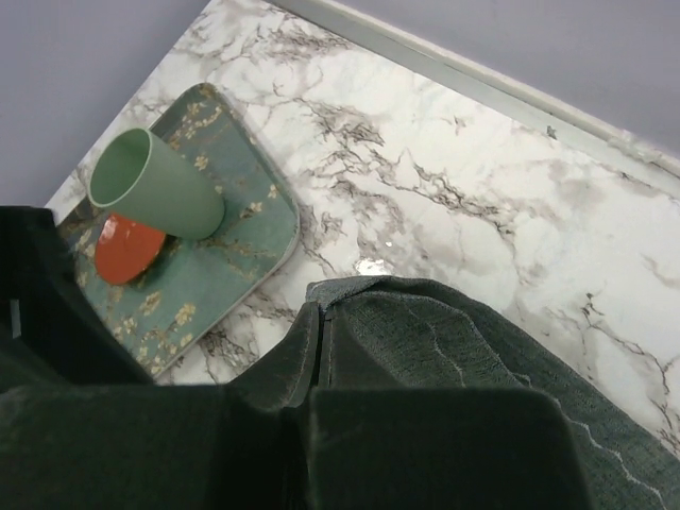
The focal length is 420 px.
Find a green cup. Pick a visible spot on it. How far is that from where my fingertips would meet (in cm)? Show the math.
Where the fingertips would meet: at (325, 312), depth ≈ 14.9 cm
Green cup: at (142, 181), depth ≈ 33.3 cm
Ahead = object depth - fingertip depth = 33.3 - 14.9 = 18.4 cm
Right of the fingertips ≈ -15.5 cm
Down from the fingertips ≈ -8.1 cm
Total distance = sqrt(ahead^2 + right^2 + down^2) = sqrt(18.4^2 + (-15.5)^2 + (-8.1)^2) = 25.4 cm
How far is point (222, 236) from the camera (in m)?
0.419
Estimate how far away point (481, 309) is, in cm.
27.8
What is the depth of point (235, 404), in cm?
3.9
